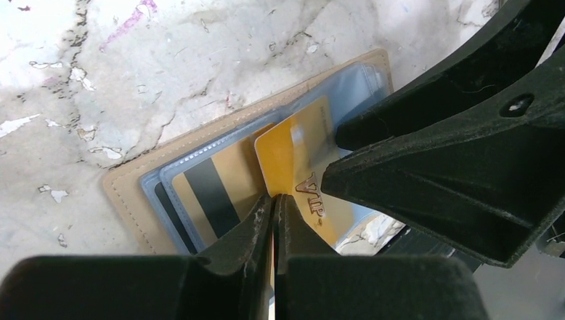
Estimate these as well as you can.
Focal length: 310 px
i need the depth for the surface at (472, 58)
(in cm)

About 12.9 cm from the camera.

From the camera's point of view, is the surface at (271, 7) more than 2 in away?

yes

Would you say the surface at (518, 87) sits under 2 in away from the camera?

no

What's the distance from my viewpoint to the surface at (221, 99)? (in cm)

Close to 14.0 cm.

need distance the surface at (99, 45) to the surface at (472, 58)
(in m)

Somewhere around 0.146 m.

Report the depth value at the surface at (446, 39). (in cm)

21.2 cm or so.

